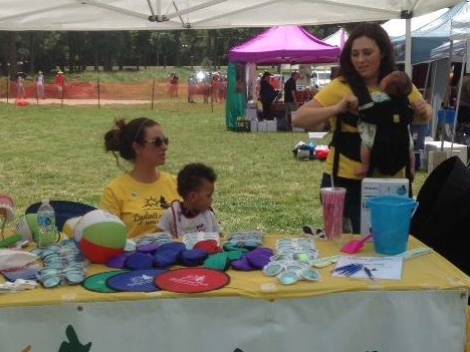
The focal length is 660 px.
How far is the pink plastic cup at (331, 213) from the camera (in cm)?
235.9
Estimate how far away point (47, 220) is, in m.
2.480
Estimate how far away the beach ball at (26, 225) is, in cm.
254.9
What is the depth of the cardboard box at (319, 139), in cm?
1121.9
